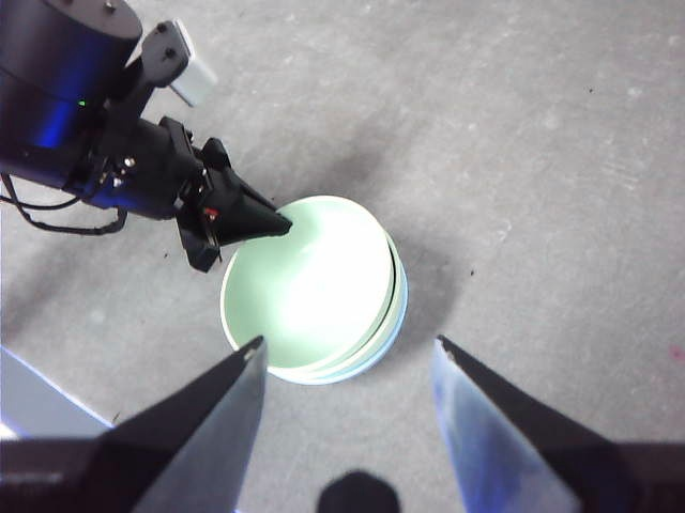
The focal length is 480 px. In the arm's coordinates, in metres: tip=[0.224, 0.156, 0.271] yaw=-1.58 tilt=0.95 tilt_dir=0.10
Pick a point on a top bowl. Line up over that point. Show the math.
Top bowl: pixel (310, 289)
Going straight down, the gripper lands at: (400, 484)
Error right in the image: about -0.064 m
Error up in the image: about 0.140 m
Image right, in the arm's axes = (cos(yaw), sin(yaw)) = (cos(-1.58), sin(-1.58)) = (-0.009, -1.000)
Image up, in the arm's axes = (-sin(yaw), cos(yaw)) = (1.000, -0.009)
Move = error right * image right + error up * image up = -0.064 * (-0.009, -1.000) + 0.140 * (1.000, -0.009) = (0.141, 0.063) m
Goal = tip + move = (0.224, 0.156) + (0.141, 0.063) = (0.365, 0.219) m
Distance to move = sqrt(0.141^2 + 0.063^2) = 0.154 m
Lined up already (within 0.02 m)? 0.154 >= 0.02, so no
